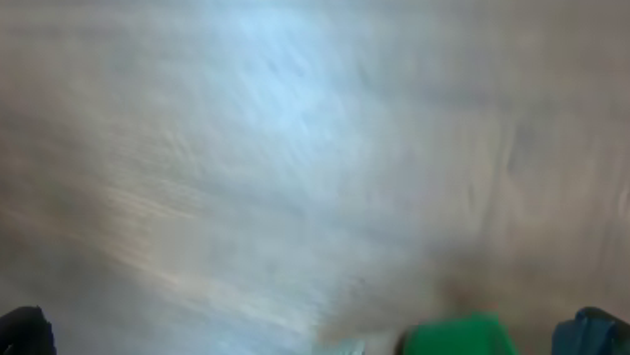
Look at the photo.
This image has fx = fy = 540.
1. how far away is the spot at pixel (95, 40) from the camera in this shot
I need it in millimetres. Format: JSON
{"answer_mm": 255}
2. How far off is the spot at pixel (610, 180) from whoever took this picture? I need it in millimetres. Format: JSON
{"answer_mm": 172}
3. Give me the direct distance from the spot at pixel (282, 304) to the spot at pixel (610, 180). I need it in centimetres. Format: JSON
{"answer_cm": 12.8}
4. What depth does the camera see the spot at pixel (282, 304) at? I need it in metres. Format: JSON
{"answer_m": 0.220}
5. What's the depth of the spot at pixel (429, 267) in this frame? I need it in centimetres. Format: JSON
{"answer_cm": 19.6}
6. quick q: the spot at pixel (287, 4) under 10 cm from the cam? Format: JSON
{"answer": false}
